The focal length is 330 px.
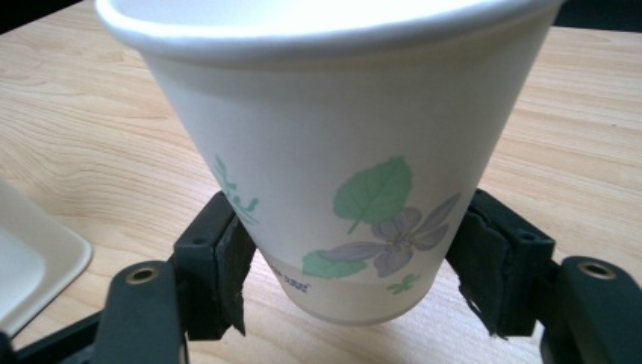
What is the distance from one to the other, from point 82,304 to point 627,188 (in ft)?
0.949

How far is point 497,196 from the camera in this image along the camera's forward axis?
0.181 metres

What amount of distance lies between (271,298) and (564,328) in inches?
4.65

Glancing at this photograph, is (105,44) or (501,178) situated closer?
(501,178)

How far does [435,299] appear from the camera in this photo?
146 mm

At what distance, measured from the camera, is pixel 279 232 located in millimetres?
60

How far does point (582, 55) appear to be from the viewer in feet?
0.878

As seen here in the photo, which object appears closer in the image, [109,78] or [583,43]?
[583,43]

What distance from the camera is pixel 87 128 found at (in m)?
0.268

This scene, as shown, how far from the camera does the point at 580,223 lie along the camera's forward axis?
0.539ft

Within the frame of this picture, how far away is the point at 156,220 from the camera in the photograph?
19.4 centimetres

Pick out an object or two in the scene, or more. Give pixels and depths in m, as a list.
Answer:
- cup (333, 160): 0.044 m

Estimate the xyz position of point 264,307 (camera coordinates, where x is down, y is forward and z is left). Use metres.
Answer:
(0.057, 0.151, 0.026)

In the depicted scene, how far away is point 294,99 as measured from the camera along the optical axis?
3.7 cm

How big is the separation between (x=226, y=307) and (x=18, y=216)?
13.6cm

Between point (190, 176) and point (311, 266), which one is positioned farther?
point (190, 176)

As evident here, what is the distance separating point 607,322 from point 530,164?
168mm

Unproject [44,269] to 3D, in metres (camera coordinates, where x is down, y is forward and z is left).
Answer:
(0.042, 0.161, 0.136)
